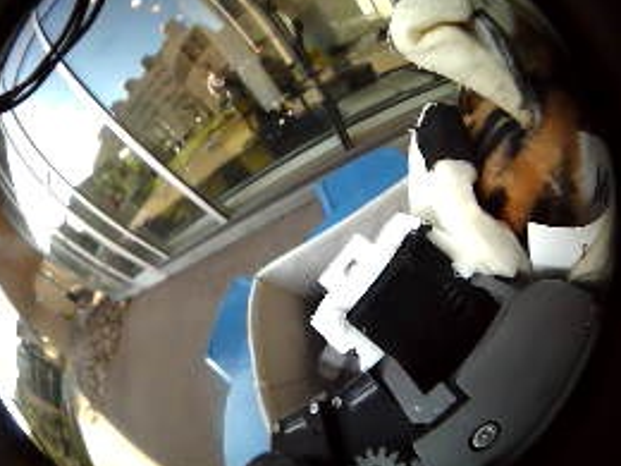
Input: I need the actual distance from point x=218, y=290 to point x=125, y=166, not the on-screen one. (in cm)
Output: 142.5 cm
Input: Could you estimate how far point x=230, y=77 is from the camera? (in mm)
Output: 863 mm
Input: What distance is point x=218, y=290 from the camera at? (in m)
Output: 1.491 m
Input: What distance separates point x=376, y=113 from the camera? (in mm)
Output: 1276 mm
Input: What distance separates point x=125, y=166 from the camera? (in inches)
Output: 38.4 in
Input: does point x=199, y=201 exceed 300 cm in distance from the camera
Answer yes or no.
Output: No
